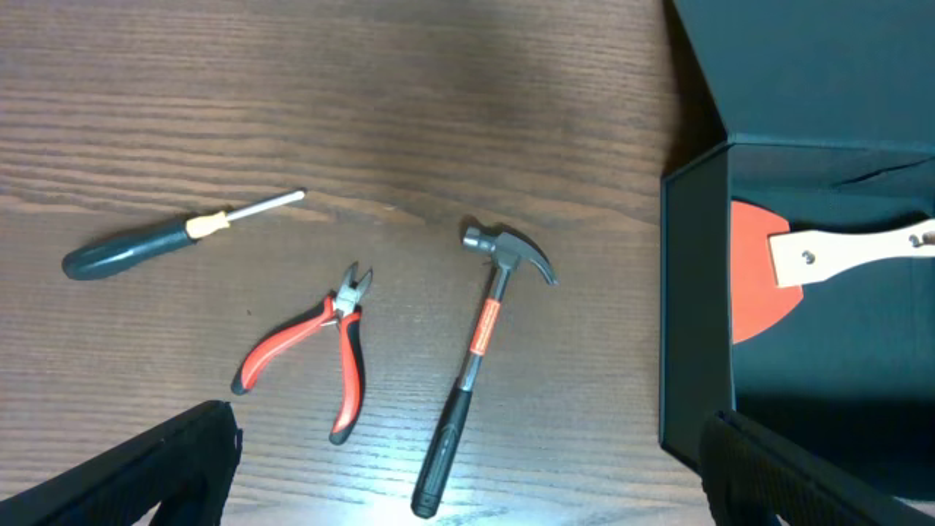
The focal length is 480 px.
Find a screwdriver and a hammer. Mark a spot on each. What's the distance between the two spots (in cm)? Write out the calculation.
Screwdriver: at (105, 257), depth ≈ 28.7 cm
Hammer: at (507, 249), depth ≈ 30.8 cm
Gap in the image plane ≈ 24.7 cm
Depth gap = 30.8 - 28.7 = 2.1 cm
Distance = √(gap in the image plane² + depth gap²) = √(24.7² + 2.1²) = 24.8 cm
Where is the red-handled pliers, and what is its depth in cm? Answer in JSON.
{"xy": [336, 309], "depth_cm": 30.1}
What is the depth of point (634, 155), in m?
0.33
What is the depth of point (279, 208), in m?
0.31
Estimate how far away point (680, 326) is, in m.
0.29
